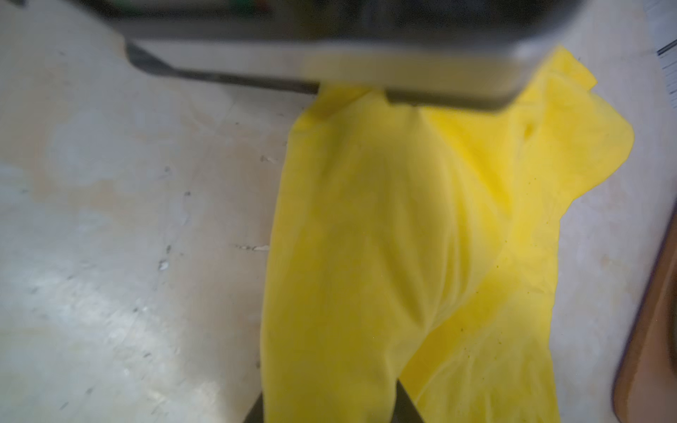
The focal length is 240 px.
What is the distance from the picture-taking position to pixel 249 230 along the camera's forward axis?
116mm

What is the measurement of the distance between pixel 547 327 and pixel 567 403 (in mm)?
94

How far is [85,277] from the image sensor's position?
0.305ft

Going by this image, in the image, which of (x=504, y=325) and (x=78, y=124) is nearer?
(x=78, y=124)

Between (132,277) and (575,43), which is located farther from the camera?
(575,43)

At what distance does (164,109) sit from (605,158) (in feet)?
1.099

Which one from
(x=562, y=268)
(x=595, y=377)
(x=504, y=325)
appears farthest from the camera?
(x=595, y=377)

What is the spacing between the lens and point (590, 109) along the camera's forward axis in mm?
198

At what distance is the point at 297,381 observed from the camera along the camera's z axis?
0.074 m

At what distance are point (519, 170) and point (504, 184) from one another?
30 mm

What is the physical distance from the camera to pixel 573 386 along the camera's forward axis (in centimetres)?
23.7

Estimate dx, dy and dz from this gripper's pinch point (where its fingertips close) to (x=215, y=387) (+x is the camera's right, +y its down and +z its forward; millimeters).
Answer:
(-61, 23, 17)

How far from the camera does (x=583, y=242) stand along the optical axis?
0.241 metres

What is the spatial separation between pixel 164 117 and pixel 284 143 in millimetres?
52

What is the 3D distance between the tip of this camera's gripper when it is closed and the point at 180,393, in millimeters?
78

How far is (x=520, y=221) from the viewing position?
188 mm

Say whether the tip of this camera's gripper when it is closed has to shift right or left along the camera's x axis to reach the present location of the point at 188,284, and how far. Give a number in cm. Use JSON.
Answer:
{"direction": "left", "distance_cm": 7.1}

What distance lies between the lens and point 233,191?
113 millimetres

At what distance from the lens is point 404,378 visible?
14.9 cm

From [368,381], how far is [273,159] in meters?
0.098

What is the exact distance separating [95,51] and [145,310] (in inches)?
3.87

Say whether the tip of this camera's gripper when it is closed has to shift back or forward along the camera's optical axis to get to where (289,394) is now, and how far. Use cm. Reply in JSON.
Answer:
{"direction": "back", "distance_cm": 2.0}

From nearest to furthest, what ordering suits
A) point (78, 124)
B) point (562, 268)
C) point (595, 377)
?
1. point (78, 124)
2. point (562, 268)
3. point (595, 377)

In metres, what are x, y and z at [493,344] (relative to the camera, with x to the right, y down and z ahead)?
(0.122, 0.089, 0.181)

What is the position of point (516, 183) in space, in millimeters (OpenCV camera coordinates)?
(136, -25, 177)

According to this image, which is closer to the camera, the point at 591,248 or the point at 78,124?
the point at 78,124

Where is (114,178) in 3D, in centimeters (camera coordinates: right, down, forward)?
(-8.9, -1.5, 9.6)
